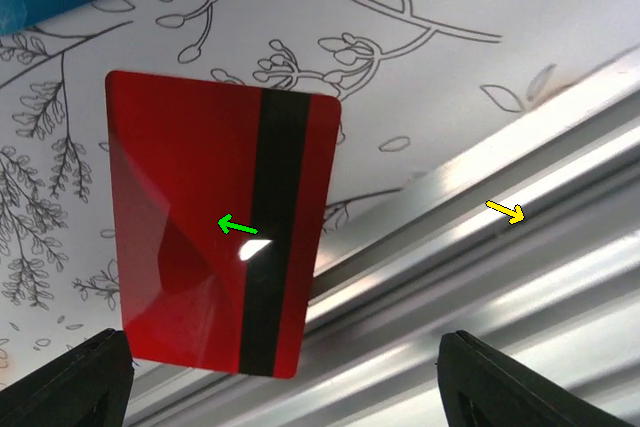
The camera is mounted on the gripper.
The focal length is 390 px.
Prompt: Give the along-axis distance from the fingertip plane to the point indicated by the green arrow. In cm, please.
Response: 1.7 centimetres from the fingertips.

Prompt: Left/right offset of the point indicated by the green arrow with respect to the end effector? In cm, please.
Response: For the point indicated by the green arrow: 1.7 centimetres left.

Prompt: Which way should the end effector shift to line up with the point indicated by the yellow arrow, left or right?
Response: Pretty sure it's right.

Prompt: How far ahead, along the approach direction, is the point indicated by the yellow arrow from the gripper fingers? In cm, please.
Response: The point indicated by the yellow arrow is 1.3 centimetres ahead.

